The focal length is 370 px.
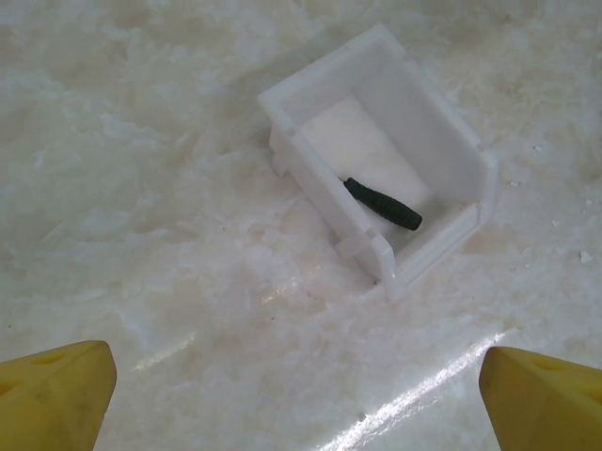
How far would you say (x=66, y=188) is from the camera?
30.6cm

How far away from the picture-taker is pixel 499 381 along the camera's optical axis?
8.8 cm

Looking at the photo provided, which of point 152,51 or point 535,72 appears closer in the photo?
point 152,51

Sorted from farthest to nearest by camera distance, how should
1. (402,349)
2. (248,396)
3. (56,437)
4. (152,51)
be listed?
(152,51), (402,349), (248,396), (56,437)

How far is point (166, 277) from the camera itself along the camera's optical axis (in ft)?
0.99

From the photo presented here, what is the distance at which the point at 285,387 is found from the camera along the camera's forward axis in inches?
11.72

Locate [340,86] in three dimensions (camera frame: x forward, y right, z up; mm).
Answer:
(309, 38, 119)

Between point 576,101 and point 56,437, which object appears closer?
point 56,437

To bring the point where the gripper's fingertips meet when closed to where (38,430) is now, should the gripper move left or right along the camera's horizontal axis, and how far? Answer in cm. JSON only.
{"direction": "left", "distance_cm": 4.7}

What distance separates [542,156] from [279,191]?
273 millimetres

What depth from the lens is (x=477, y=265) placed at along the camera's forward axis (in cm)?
34.1

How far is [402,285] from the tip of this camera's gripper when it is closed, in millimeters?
212

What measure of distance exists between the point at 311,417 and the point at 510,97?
370 millimetres

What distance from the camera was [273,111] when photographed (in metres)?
0.26

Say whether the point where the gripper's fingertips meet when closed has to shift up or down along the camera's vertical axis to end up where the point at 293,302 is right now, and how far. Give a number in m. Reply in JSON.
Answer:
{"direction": "down", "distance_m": 0.028}

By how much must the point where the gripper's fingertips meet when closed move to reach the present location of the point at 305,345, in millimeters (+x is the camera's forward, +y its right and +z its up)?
(213, 8, -62)

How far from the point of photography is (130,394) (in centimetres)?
28.2

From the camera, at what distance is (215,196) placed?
32.1cm

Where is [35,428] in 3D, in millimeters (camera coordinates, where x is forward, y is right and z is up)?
(66, -46, -36)

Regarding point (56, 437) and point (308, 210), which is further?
point (308, 210)

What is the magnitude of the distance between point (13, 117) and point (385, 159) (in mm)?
328

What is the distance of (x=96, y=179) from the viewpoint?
0.31 m

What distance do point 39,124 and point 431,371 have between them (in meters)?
0.40

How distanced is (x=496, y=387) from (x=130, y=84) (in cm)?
35.6

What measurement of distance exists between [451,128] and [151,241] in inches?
10.02

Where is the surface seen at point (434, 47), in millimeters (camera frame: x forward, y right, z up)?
(385, 146, 190)

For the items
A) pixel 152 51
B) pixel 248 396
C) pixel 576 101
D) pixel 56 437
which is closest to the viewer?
pixel 56 437
